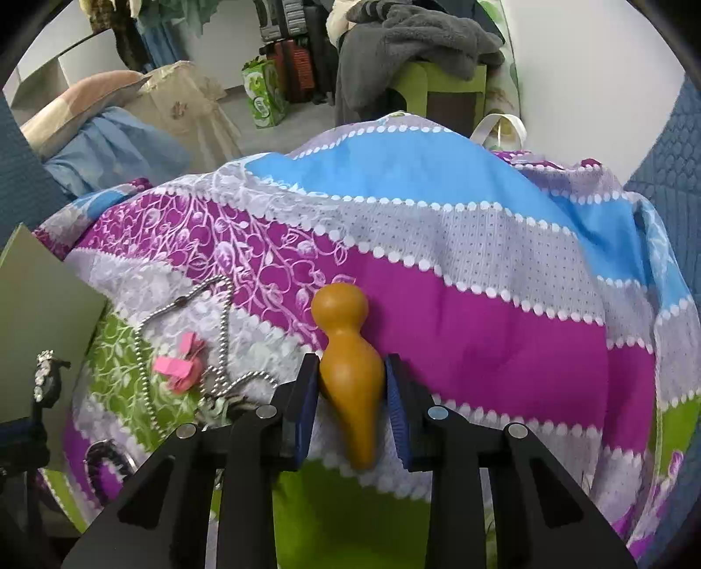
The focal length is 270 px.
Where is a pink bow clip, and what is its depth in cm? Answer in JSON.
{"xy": [182, 368], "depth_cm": 12.1}
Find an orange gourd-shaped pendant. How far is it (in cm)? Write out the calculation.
Pixel: (351, 363)
Edges: (320, 380), (385, 371)
Size in pixels = √((385 - 320)² + (380 - 371)²) = 66 px
True size ≈ 2.7 cm
Depth = focal length × true size / size in pixels = 270 × 2.7 / 66 = 11.0 cm
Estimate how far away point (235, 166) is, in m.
0.20
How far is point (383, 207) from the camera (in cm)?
17.0
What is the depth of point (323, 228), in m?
0.15
